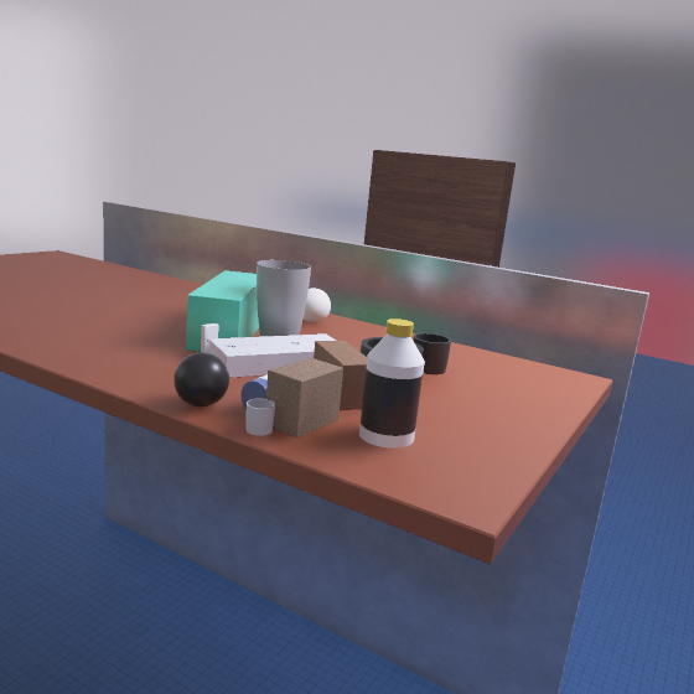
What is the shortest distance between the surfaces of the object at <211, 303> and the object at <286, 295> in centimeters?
1.1

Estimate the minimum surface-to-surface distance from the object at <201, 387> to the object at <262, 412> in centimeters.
5.2

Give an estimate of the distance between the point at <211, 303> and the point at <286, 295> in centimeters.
11.7

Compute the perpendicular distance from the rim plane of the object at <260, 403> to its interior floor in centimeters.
2.9

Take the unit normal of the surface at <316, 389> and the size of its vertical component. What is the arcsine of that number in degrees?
0

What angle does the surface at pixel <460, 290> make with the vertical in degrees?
0

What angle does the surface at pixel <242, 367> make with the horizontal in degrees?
90

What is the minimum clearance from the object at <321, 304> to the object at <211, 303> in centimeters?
5.9

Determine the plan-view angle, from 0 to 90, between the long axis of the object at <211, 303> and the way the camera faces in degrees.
2

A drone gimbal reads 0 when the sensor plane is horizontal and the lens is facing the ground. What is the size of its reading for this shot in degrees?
74

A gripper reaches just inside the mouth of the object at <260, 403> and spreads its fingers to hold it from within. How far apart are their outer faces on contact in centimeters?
2.9

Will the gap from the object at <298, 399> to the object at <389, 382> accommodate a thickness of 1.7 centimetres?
yes

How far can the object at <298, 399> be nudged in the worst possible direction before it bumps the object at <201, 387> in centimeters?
6.2

